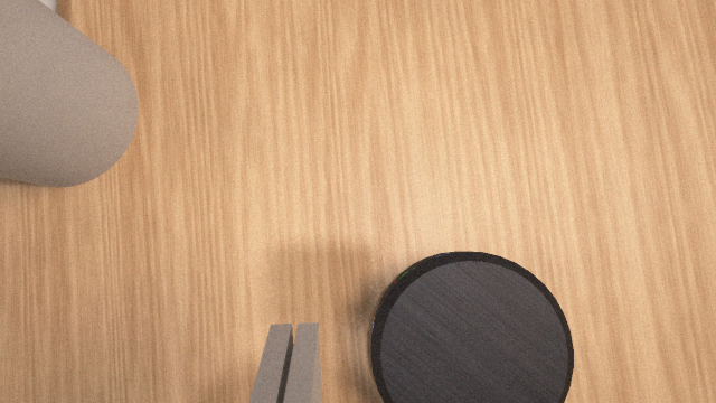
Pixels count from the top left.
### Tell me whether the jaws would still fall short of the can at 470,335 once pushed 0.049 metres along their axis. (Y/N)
Y

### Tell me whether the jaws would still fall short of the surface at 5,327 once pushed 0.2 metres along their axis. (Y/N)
N

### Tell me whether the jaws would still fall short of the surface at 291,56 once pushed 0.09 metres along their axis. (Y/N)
Y

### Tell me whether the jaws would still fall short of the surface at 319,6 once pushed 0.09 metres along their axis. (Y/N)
Y

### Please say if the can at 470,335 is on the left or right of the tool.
right

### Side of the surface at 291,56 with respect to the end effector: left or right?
left

